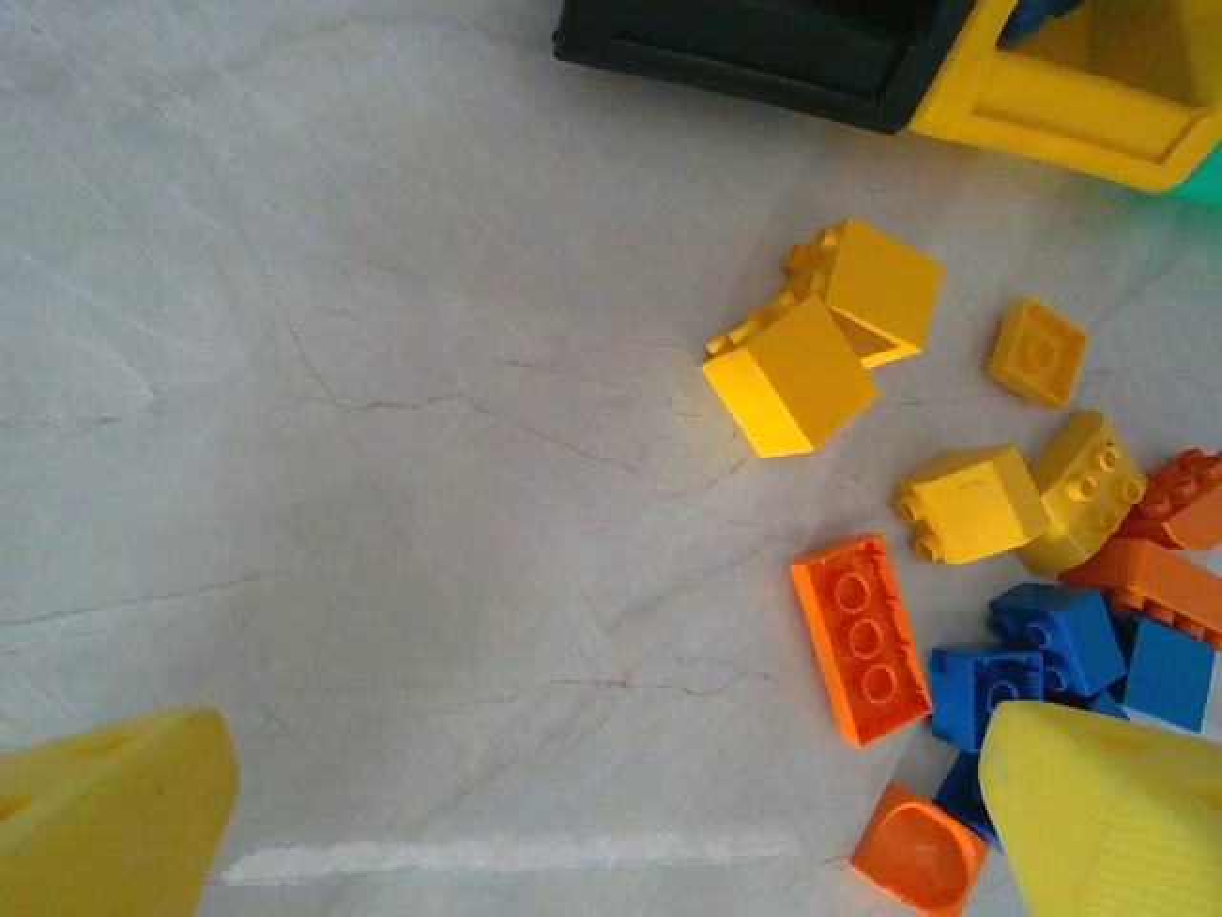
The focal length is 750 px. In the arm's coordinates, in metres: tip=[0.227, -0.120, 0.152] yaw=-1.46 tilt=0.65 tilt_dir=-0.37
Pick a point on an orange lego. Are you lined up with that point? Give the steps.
Orange lego: pixel (863, 635)
Going straight down, the gripper lands at: (451, 631)
Offset right in the image: about 0.136 m
Offset up in the image: about -0.007 m
Image right, in the arm's axes = (cos(yaw), sin(yaw)) = (cos(-1.46), sin(-1.46)) = (0.111, -0.994)
Image up, in the arm's axes = (-sin(yaw), cos(yaw)) = (0.994, 0.111)
Move = offset right * image right + offset up * image up = 0.136 * (0.111, -0.994) + (-0.007) * (0.994, 0.111) = (0.008, -0.136) m
Target = tip + move = (0.227, -0.120) + (0.008, -0.136) = (0.235, -0.256) m
Distance to move = sqrt(0.008^2 + (-0.136)^2) = 0.136 m
Lined up (within 0.02 m)? 0.136 >= 0.02, so no
